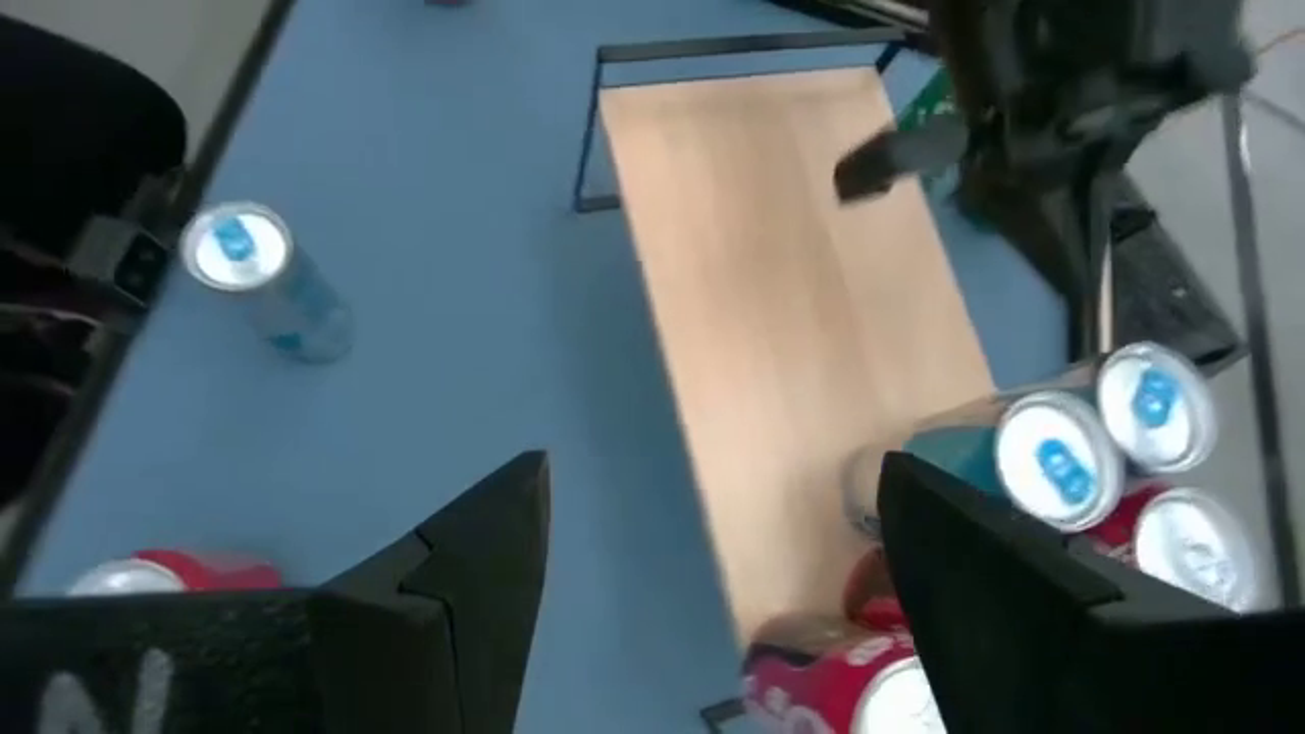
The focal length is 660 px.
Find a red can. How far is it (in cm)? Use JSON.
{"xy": [155, 571], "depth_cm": 31.0}
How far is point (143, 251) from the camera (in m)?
0.43
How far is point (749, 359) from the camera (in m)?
0.37
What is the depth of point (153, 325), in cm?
45.2
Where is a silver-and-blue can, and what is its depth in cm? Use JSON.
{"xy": [241, 257], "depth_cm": 34.6}
